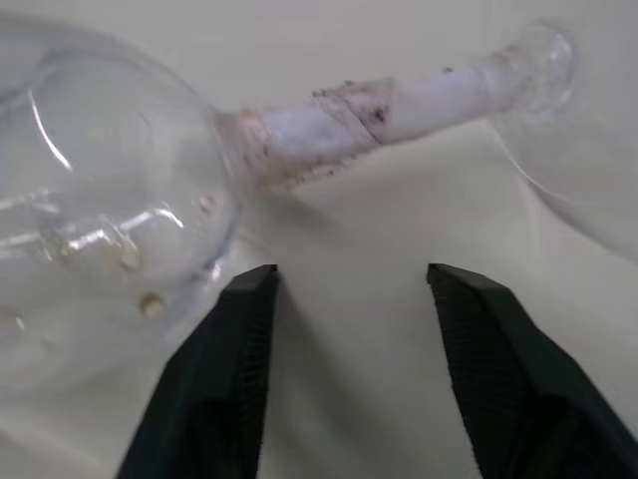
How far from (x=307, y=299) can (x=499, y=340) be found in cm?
4.6

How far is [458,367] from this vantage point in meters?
0.081

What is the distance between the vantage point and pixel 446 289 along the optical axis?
0.087 meters

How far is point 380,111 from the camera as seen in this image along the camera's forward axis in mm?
95

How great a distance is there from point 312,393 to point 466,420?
0.108 feet

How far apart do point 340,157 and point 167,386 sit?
0.207ft

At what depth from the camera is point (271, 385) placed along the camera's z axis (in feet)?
0.294

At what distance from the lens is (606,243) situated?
0.383ft

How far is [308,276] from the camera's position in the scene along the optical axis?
0.101 meters

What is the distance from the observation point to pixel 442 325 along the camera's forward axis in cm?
8.6

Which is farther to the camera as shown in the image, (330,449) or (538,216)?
(538,216)

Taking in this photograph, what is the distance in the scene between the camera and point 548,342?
0.066 meters

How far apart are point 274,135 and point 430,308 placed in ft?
0.187

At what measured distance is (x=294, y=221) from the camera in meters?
0.104

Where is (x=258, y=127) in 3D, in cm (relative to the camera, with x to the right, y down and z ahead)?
(-1.3, -2.7, 9.3)

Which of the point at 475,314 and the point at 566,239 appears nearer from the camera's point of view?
the point at 475,314

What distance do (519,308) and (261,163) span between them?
0.211 ft

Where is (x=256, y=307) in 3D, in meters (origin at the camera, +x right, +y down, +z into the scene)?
(-0.011, 0.013, 0.075)

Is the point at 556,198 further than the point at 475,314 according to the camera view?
Yes

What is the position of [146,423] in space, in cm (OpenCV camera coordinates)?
(-2.7, 2.9, 6.2)
